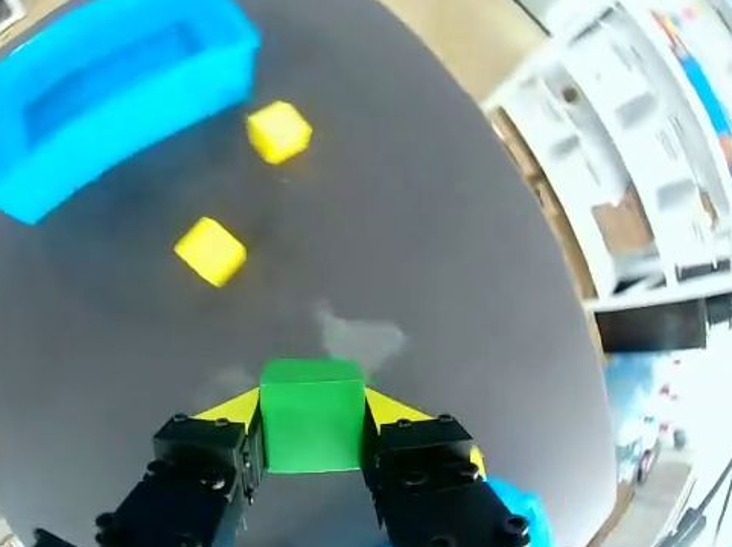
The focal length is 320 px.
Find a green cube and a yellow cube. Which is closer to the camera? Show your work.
Green cube: at (312, 400), depth ≈ 8.5 cm
Yellow cube: at (209, 248), depth ≈ 18.6 cm
Compare the depths: 8.5 < 18.6
Answer: green cube
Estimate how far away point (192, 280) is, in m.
0.21
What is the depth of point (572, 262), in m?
1.18
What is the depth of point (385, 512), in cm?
5.4
